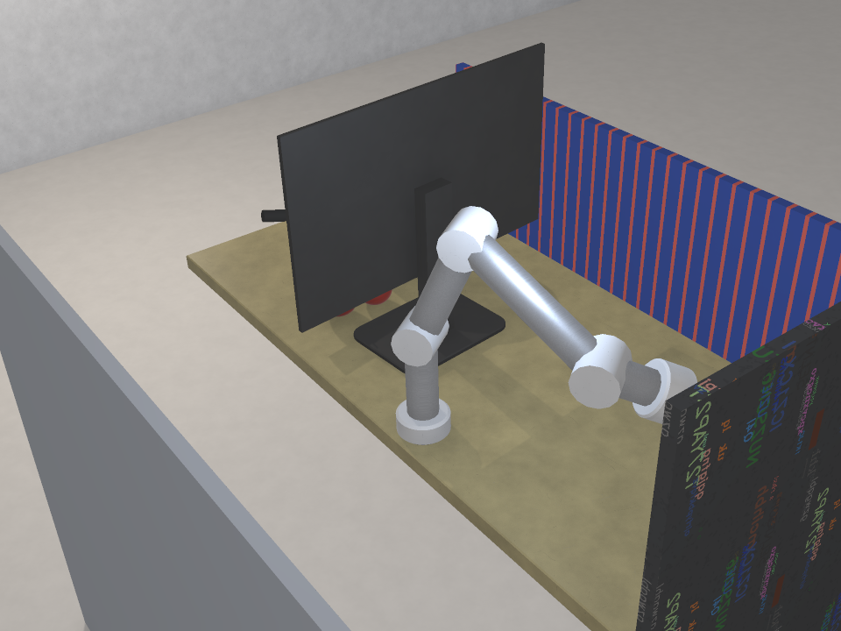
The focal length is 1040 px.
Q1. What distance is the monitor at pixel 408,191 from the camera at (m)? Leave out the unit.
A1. 1.57

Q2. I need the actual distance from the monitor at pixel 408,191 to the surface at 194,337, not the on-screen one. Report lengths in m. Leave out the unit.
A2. 1.73

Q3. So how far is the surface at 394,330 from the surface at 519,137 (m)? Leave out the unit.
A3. 0.38

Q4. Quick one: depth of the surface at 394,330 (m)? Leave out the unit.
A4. 1.74

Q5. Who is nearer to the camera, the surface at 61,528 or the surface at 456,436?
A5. surface at 456,436

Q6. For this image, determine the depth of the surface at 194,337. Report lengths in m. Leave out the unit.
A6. 3.15

